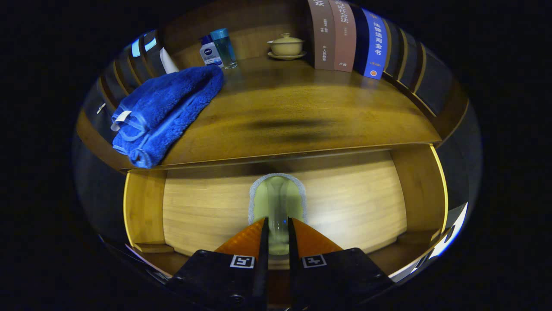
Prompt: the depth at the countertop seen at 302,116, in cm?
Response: Measured from the camera, the countertop seen at 302,116 is 13.2 cm away.

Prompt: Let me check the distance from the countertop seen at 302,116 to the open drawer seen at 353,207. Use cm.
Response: The direct distance between the countertop seen at 302,116 and the open drawer seen at 353,207 works out to 13.1 cm.

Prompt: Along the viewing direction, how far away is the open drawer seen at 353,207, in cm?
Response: Measured from the camera, the open drawer seen at 353,207 is 14.3 cm away.

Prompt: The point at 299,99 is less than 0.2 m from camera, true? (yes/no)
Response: Yes.

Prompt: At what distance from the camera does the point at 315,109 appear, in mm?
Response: The camera is separated from the point at 315,109 by 136 mm.

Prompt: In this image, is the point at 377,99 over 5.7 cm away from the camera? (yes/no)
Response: Yes.

